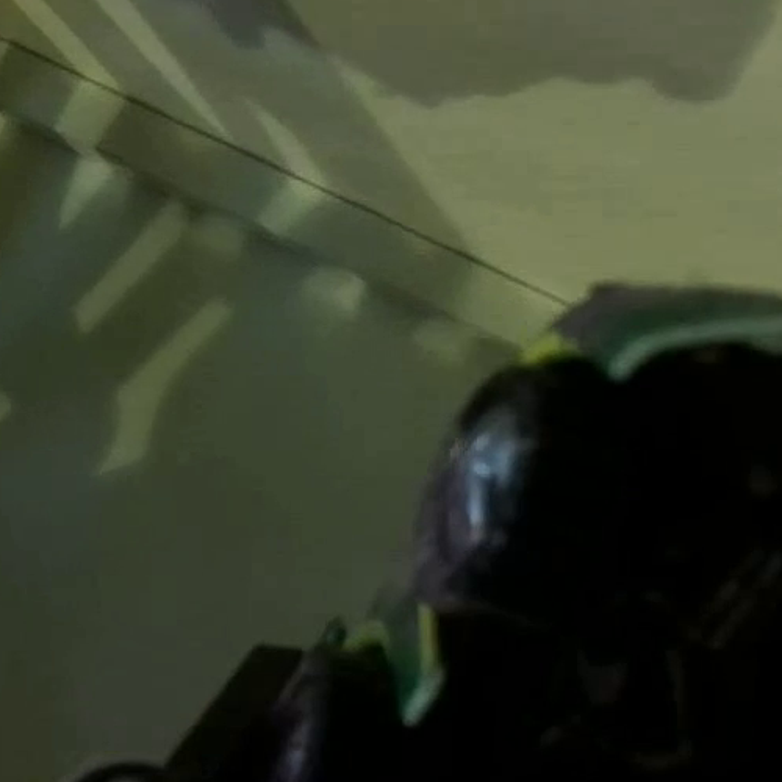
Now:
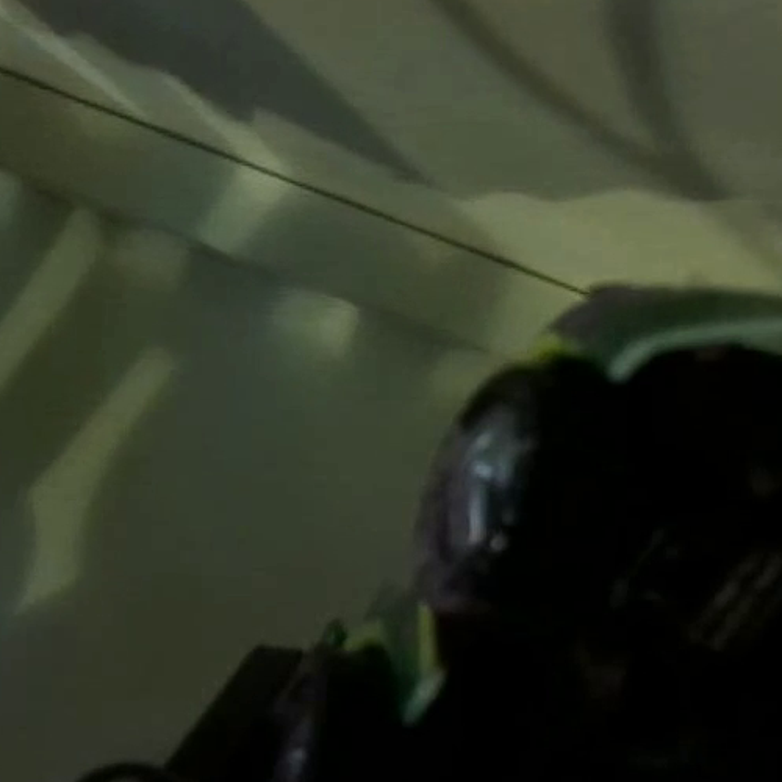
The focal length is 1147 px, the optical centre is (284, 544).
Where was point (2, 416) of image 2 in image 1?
[103, 336]
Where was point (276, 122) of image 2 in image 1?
[321, 140]
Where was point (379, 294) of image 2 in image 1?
[383, 274]
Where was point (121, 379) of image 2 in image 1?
[191, 318]
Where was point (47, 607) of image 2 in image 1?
[122, 475]
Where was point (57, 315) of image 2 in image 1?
[149, 269]
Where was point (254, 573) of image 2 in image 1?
[276, 465]
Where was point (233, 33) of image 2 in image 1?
[303, 66]
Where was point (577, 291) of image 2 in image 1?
[523, 287]
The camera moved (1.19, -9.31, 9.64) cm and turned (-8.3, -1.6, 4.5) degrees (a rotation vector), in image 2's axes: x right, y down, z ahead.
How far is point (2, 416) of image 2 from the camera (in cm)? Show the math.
In image 1: (103, 336)
Lens distortion: small
Without the rotation = (103, 336) rotated by (8.3, 1.6, -4.5) degrees = (107, 174)
Shift in y = 174 − 416 = -242 px
Pixels from centre = 174 − 544 = -370 px
Depth = (focal length × move down − pixels from centre × move ahead) ÷ shift = (1147 × (-9.31) − (-370) × 9.64) ÷ (-242) = (-10678.57 − (-3566.8)) ÷ (-242) = -7111.77 ÷ (-242) = 29.4 cm
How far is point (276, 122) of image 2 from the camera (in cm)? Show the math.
In image 1: (321, 140)
Lens distortion: small
Without the rotation = (321, 140) rotated by (8.3, 1.6, -4.5) degrees = (316, -62)
Shift in y = -62 − 122 = -184 px
Pixels from centre = -62 − 544 = -606 px
Depth = (focal length × move down − pixels from centre × move ahead) ÷ shift = (1147 × (-9.31) − (-606) × 9.64) ÷ (-184) = (-10678.57 − (-5841.84)) ÷ (-184) = -4836.73 ÷ (-184) = 26.3 cm
